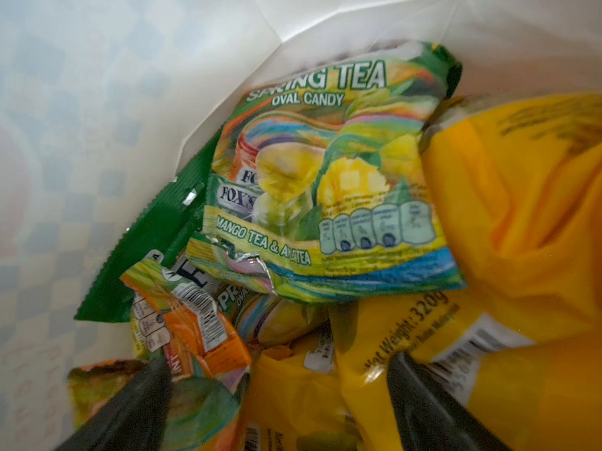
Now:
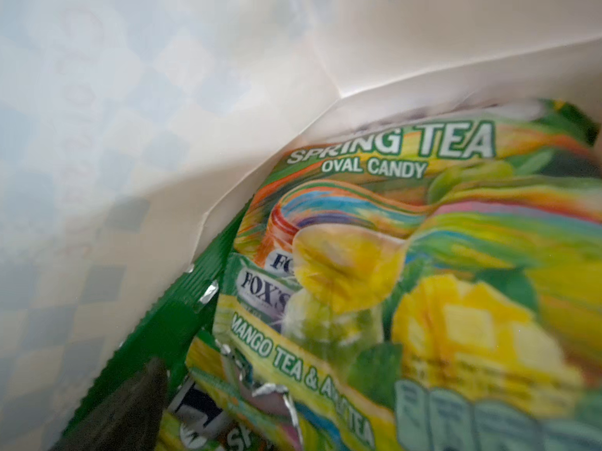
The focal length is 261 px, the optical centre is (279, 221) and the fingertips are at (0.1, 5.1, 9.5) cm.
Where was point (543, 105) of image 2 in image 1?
[423, 47]
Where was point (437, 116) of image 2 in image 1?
[353, 57]
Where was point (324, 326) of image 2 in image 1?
[281, 215]
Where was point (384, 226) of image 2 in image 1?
[317, 141]
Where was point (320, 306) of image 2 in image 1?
[278, 203]
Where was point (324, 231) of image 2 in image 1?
[276, 149]
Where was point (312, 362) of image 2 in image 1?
[274, 238]
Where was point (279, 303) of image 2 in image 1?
[249, 203]
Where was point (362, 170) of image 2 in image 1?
[300, 101]
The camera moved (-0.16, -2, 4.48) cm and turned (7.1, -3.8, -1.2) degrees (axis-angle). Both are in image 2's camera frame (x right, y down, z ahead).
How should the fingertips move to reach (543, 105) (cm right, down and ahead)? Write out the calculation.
In image 1: (423, 47)
Lens distortion: small
Without the rotation = (423, 47) rotated by (-7.1, 3.8, 1.2) degrees = (438, 88)
Parallax in x = 438 - 543 = -105 px
Pixels from centre = 438 - 279 = 159 px
Depth = (focal length * move right - pixels from centre * move ahead) / parallax = (261 * (-0.16) - 159 * 4.48) / (-105) = (-41.76 - 712.32) / (-105) = -754.08 / (-105) = 7.2 cm
Right of the camera: about 7.3 cm
Down from the camera: about -3.0 cm
Offset = (right, down, depth) - fingertips = (7.3, -3.0, 7.2) - (0.1, 5.1, 9.5) = (7.2, -8.1, -2.3) cm
Between the fingers? no
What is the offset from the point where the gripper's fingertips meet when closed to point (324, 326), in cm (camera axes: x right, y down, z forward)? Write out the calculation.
In image 1: (281, 215)
Lens distortion: small, but non-square pixels can throw off triangulation
Depth: about 8.0 cm
Right of the camera: about 1.4 cm
Down from the camera: about 3.0 cm
Offset = (right, down, depth) - fingertips = (1.4, 3.0, 8.0) - (0.1, 5.1, 9.5) = (1.3, -2.1, -1.5) cm
Between the fingers? no
